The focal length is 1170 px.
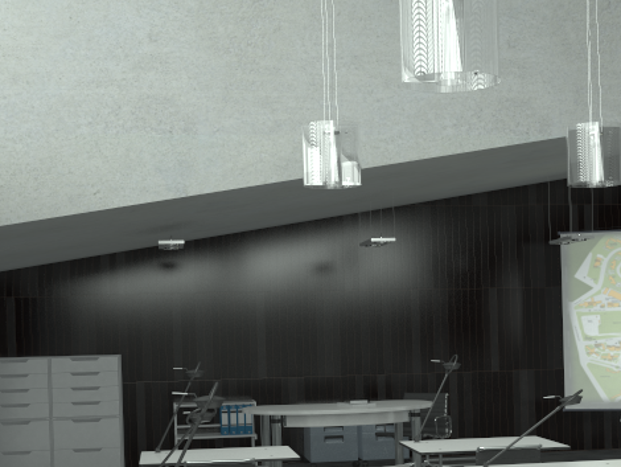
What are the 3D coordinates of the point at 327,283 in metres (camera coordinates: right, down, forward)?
(0.17, 0.52, 12.07)

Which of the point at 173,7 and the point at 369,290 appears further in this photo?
the point at 369,290

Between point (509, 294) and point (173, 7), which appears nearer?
point (173, 7)

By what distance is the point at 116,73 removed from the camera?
26.2 ft

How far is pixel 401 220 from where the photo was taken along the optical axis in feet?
40.1

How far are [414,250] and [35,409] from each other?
413 cm

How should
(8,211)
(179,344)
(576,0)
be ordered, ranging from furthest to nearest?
(179,344)
(576,0)
(8,211)

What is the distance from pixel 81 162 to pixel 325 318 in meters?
4.67

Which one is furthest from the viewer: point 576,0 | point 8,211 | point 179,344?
point 179,344

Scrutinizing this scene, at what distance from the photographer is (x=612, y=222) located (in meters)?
12.5

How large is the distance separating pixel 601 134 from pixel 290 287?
17.5 feet

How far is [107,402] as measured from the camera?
11.1 metres

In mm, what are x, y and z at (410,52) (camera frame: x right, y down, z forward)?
(351, -629, 4149)

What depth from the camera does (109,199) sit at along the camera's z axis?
7.88 m

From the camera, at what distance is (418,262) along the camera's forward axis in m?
12.2

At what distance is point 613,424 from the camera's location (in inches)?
486

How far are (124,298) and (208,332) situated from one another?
35.2 inches

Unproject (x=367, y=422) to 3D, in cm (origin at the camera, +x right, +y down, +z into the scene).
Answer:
(46, 150, 919)

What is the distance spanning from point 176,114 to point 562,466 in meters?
3.66

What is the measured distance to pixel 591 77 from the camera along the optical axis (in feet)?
27.6

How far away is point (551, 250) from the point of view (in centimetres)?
1241

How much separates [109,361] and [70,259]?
48.4 inches

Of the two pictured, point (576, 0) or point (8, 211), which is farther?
point (576, 0)
